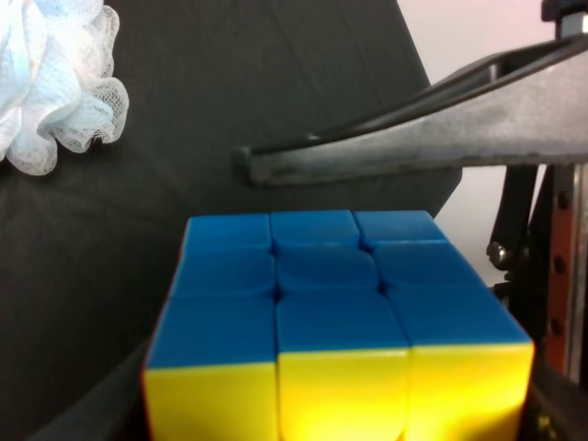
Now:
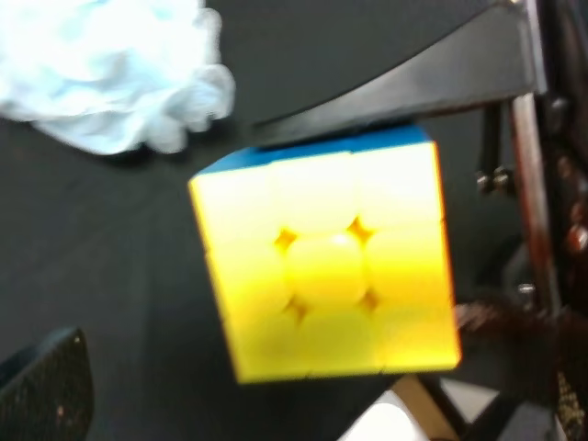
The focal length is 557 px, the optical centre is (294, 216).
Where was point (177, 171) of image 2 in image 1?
[42, 191]
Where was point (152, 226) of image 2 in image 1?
[4, 261]
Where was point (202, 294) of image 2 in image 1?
[63, 347]
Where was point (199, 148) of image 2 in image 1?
[73, 166]
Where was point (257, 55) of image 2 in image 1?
[150, 58]
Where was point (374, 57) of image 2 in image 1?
[275, 75]
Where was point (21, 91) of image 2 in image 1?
out of view
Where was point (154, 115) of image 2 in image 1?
[24, 132]
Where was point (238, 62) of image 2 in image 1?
[127, 64]
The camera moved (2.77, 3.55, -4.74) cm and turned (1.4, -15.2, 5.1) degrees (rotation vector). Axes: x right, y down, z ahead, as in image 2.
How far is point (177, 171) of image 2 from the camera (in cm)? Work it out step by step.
Match in image 1: (42, 191)
Lens distortion: small
Without the rotation = (42, 191) rotated by (-1.4, 15.2, -5.1) degrees = (204, 221)
Shift in y = 221 - 171 = 50 px
Pixels from centre = 221 - 216 = 5 px
Depth = (focal length * move down - pixels from centre * move ahead) / shift = (557 * 3.55 - 5 * (-4.74)) / 50 = (1977.35 - (-23.7)) / 50 = 2001.05 / 50 = 40.0 cm
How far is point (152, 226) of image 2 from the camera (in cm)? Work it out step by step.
Match in image 1: (4, 261)
Lens distortion: small
Without the rotation = (4, 261) rotated by (-1.4, 15.2, -5.1) degrees = (177, 287)
Shift in y = 287 - 226 = 61 px
Pixels from centre = 287 - 216 = 71 px
Depth = (focal length * move down - pixels from centre * move ahead) / shift = (557 * 3.55 - 71 * (-4.74)) / 61 = (1977.35 - (-336.54)) / 61 = 2313.89 / 61 = 37.9 cm
